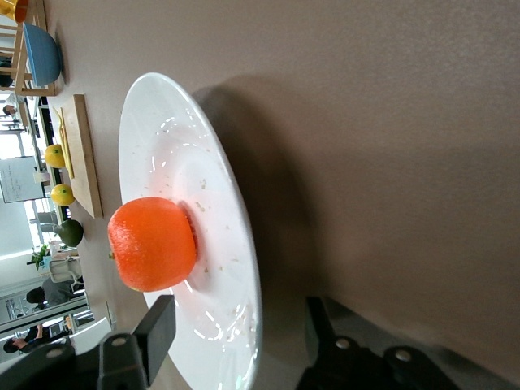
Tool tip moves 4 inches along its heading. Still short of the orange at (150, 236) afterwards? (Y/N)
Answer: N.
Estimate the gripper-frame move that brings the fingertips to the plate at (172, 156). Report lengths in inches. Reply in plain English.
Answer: For the tool tip to get to the plate at (172, 156), move it 2.4 inches to the left, 3.2 inches up and 3.9 inches forward.
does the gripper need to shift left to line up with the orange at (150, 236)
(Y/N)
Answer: Y.
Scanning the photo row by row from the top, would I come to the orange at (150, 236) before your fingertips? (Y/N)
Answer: Y.
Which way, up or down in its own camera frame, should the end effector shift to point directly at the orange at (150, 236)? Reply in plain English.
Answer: To point straight at the orange at (150, 236), the robot's hand shifts in its camera picture up.
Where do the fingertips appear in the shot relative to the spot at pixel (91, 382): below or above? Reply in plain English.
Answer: In the shot, the fingertips are above the spot at pixel (91, 382).
